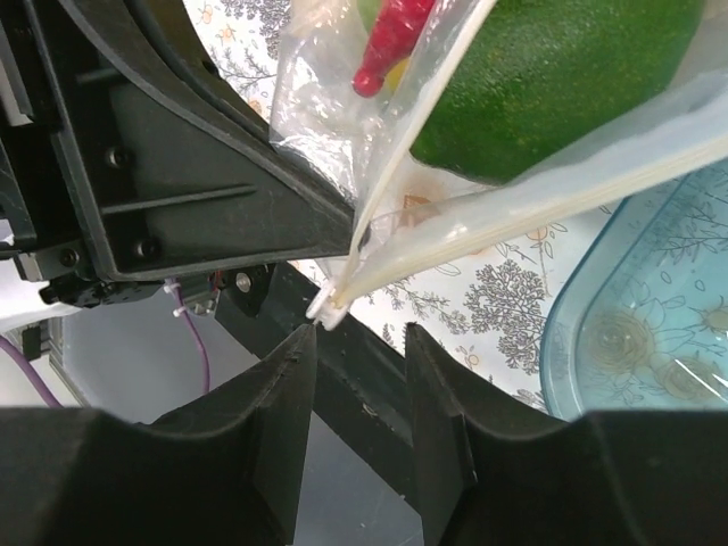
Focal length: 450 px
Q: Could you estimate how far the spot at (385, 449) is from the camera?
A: 39.0 cm
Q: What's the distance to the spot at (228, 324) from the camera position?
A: 47.9 cm
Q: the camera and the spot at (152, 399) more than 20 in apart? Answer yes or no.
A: yes
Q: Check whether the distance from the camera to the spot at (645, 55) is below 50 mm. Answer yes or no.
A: no
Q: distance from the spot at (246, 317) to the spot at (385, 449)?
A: 18.9 cm
